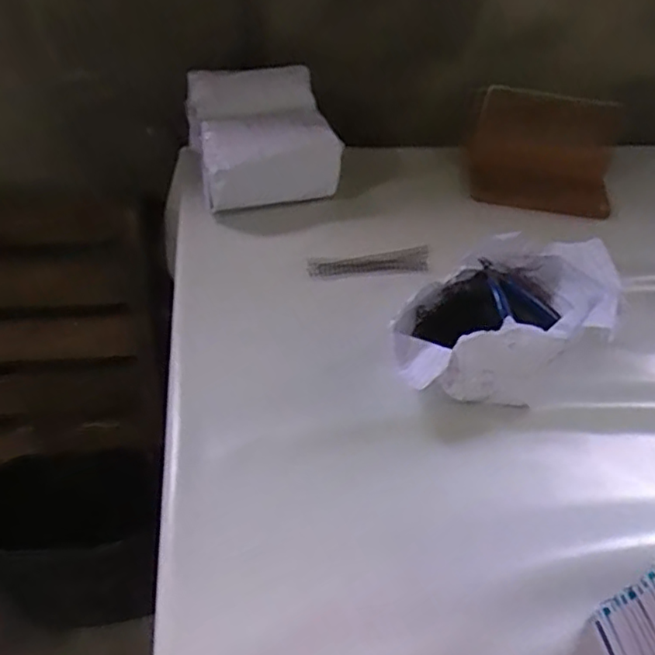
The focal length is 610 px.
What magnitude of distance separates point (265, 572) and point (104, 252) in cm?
73.7

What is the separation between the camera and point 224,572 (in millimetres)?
538

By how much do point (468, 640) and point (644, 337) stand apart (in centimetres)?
45.6

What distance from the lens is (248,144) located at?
30.23 inches

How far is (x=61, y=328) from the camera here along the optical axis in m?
1.138

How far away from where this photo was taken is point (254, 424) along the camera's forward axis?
64.7cm

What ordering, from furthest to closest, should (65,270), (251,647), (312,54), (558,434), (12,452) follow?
(12,452)
(65,270)
(312,54)
(558,434)
(251,647)

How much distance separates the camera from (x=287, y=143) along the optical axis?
2.608 feet

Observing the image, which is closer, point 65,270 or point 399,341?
point 399,341

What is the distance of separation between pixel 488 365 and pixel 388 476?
15.3 cm

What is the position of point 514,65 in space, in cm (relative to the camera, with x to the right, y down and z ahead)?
(30.5, -42.8, 99.7)

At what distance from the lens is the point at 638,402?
684mm

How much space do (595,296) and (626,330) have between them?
0.445 feet

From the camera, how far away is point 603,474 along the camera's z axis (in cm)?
61.6

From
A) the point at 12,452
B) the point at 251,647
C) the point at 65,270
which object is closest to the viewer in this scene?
the point at 251,647

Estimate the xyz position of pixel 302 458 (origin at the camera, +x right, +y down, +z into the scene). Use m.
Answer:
(-0.026, 0.135, 0.629)

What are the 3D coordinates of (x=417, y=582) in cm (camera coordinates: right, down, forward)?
(7.9, 22.4, 53.6)

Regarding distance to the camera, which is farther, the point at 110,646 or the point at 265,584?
the point at 110,646

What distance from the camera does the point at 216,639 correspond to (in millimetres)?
499

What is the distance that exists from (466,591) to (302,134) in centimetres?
57.9

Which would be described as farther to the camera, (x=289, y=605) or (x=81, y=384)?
(x=81, y=384)

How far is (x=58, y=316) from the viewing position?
3.712 ft

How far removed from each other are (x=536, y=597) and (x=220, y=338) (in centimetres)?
41.2
